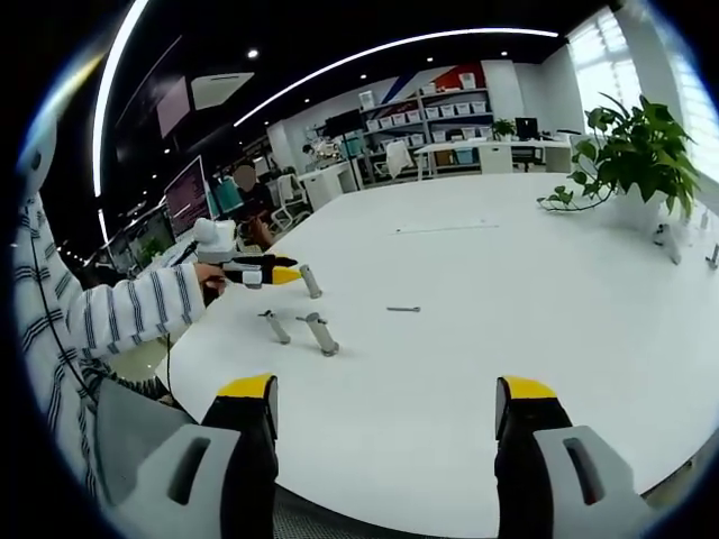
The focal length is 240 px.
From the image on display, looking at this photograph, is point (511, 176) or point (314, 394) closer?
point (314, 394)

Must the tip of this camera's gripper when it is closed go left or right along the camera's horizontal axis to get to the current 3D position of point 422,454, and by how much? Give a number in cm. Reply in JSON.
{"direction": "right", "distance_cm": 4.0}

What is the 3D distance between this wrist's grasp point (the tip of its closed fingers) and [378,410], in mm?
134

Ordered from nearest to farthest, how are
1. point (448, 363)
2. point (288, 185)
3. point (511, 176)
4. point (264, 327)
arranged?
point (448, 363) < point (264, 327) < point (511, 176) < point (288, 185)

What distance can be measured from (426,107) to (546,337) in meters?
5.272

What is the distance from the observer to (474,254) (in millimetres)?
432

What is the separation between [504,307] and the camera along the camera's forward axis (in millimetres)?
300

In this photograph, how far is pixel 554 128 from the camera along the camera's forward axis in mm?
3300

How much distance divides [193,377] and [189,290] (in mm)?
185

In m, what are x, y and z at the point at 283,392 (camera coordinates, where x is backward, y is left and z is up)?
(-0.273, 0.122, -0.157)

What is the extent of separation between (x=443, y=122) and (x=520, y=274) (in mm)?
5089

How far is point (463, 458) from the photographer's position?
15.7 cm

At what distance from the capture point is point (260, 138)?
4966 mm

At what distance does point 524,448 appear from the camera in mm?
70

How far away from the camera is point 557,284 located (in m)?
0.298

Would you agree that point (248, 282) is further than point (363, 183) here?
No

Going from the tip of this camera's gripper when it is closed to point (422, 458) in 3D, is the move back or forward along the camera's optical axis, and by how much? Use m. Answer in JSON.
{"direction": "forward", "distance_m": 0.044}

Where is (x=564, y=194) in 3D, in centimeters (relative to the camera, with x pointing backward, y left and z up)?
(-43.7, -47.9, 20.2)

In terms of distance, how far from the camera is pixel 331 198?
340.5 cm

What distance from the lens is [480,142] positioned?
2574 millimetres

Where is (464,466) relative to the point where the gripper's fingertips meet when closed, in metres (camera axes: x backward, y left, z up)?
(-0.025, -0.076, -0.111)

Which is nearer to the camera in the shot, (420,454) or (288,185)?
(420,454)

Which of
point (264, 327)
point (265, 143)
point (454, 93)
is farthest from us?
point (265, 143)

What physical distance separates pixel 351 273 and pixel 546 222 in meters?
0.482

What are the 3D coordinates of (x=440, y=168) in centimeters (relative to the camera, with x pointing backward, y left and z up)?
(-463.9, -140.7, 227.0)

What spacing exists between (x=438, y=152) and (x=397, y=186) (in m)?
4.250

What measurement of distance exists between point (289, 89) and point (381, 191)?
422.6cm
